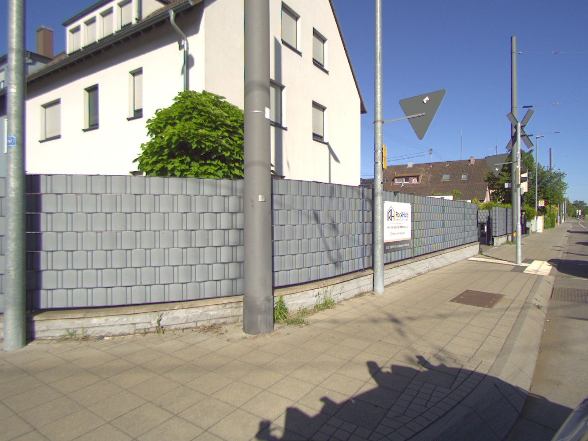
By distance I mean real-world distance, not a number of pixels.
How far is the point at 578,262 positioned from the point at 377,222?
32.6 ft

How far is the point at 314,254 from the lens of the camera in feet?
17.6

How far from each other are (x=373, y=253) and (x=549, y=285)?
415cm

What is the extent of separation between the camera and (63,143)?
13622mm

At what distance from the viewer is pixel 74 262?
4.07 meters

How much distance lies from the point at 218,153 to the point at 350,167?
1101 centimetres

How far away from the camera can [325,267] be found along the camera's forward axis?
5.51 meters

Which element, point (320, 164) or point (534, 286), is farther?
point (320, 164)

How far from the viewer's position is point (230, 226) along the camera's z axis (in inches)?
179

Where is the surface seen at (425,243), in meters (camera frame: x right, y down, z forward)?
(3.27, 0.54, 9.03)

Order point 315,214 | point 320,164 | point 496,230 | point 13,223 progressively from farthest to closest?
point 496,230 → point 320,164 → point 315,214 → point 13,223

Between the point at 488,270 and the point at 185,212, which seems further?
the point at 488,270

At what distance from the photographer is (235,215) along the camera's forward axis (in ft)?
15.0

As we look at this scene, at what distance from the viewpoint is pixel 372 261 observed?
665 centimetres

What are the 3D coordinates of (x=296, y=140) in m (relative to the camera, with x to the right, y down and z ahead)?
(0.10, -2.72, 12.80)

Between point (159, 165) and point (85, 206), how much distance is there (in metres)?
2.13

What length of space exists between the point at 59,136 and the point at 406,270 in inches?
516

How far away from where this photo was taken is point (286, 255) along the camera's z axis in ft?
16.3

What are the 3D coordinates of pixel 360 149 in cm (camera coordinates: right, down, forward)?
(319, -328, 1726)

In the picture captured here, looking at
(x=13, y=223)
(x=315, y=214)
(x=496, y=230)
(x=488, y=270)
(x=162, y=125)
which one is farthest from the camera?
(x=496, y=230)

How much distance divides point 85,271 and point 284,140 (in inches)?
351

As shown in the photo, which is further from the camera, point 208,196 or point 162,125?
point 162,125

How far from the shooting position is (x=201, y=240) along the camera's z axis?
4.39 metres
